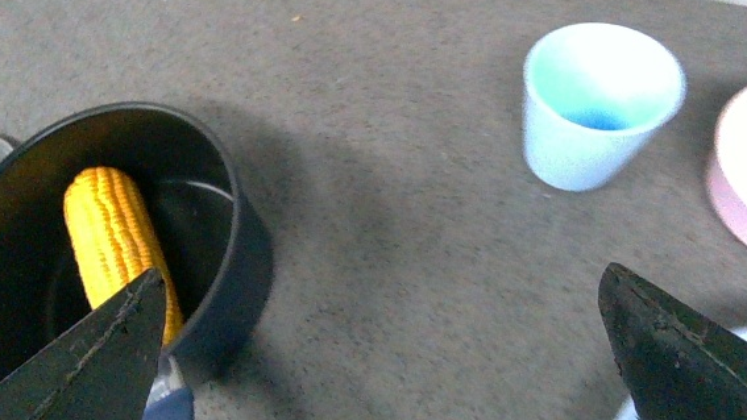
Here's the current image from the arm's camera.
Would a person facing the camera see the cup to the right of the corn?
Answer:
no
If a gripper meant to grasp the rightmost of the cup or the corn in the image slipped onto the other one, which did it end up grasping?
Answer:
the corn
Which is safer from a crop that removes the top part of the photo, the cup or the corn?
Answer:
the corn
